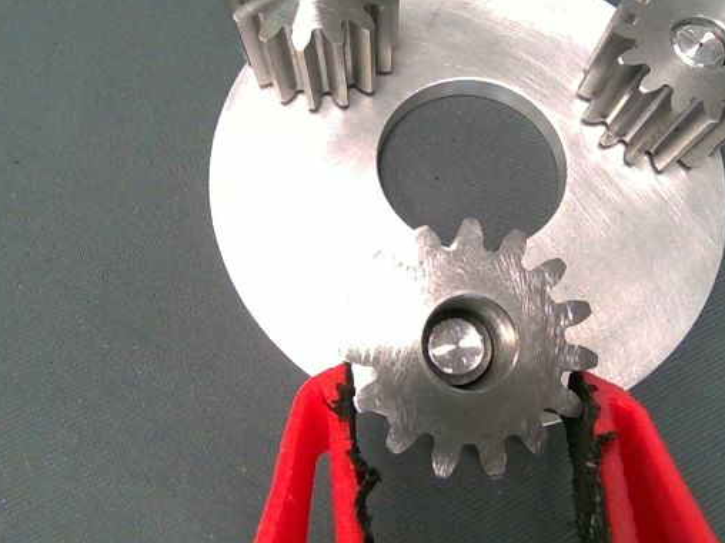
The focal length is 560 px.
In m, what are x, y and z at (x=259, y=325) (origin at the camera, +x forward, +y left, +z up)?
(0.135, 0.024, -0.013)

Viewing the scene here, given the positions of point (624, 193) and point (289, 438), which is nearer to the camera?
point (289, 438)

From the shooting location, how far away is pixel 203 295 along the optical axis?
13.8 centimetres

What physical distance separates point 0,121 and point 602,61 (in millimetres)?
156

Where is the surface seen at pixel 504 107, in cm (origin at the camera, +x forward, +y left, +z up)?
(15.0, -3.9, 4.6)

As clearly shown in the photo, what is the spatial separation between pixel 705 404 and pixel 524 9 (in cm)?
11.5

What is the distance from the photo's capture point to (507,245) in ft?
0.298

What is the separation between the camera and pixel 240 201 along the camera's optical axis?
0.455 ft

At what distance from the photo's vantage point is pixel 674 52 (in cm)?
11.9

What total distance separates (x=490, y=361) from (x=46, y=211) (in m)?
0.117

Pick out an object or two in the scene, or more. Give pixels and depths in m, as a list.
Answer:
- toothed steel gear (470,345): 0.095 m

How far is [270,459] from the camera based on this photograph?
12.7 cm

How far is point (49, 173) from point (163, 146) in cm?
2.9

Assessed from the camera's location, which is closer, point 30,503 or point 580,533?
point 580,533

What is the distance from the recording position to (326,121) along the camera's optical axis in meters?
0.142

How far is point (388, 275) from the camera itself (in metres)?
0.091

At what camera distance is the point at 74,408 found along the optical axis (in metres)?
0.131

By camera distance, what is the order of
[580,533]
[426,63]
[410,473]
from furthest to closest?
[426,63]
[410,473]
[580,533]
